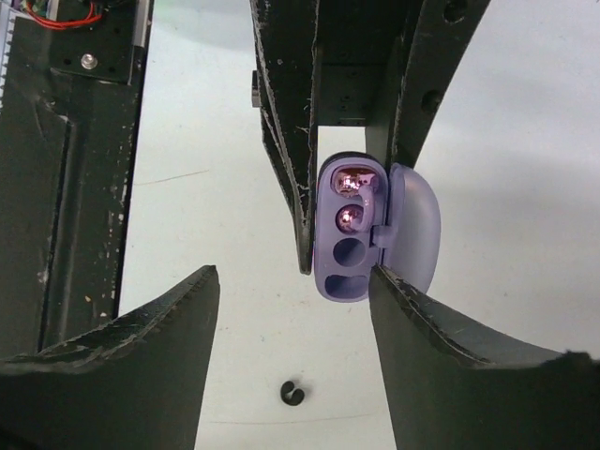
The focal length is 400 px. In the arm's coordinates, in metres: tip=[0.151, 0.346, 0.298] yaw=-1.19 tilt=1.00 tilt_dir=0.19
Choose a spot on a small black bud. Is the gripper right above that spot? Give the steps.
Small black bud: at (293, 395)
Spot straight below the gripper: (221, 266)
Offset right in the image ≈ 0.077 m
Offset up in the image ≈ -0.135 m
Image right, in the arm's axes = (cos(yaw), sin(yaw)) = (cos(-1.19), sin(-1.19)) = (0.372, -0.928)
Image up, in the arm's axes = (-sin(yaw), cos(yaw)) = (0.928, 0.372)
Move = offset right * image right + offset up * image up = 0.077 * (0.372, -0.928) + (-0.135) * (0.928, 0.372) = (-0.097, -0.122) m
Goal = tip + move = (0.151, 0.346) + (-0.097, -0.122) = (0.054, 0.224) m
Distance to move = sqrt((-0.097)^2 + (-0.122)^2) = 0.156 m
Lined up (within 0.02 m)? 0.156 >= 0.02, so no
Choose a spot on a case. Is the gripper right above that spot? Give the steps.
Case: at (349, 235)
Spot straight below the gripper: (221, 266)
Offset right in the image ≈ 0.024 m
Offset up in the image ≈ 0.015 m
Image right, in the arm's axes = (cos(yaw), sin(yaw)) = (cos(-1.19), sin(-1.19)) = (0.372, -0.928)
Image up, in the arm's axes = (-sin(yaw), cos(yaw)) = (0.928, 0.372)
Move = offset right * image right + offset up * image up = 0.024 * (0.372, -0.928) + 0.015 * (0.928, 0.372) = (0.023, -0.017) m
Goal = tip + move = (0.151, 0.346) + (0.023, -0.017) = (0.174, 0.329) m
Distance to move = sqrt(0.023^2 + (-0.017)^2) = 0.029 m
Lined up (within 0.02 m)? 0.029 >= 0.02, so no
